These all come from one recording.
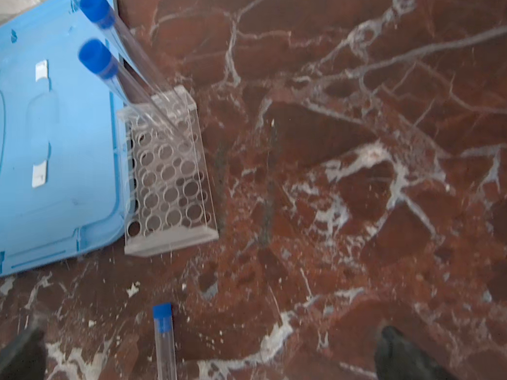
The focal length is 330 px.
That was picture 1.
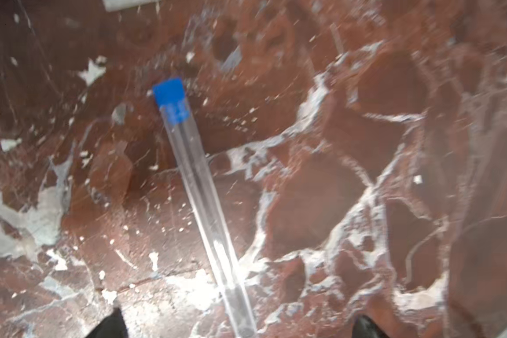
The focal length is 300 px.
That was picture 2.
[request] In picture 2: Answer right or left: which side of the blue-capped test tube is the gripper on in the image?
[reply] right
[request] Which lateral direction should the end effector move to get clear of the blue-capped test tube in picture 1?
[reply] right
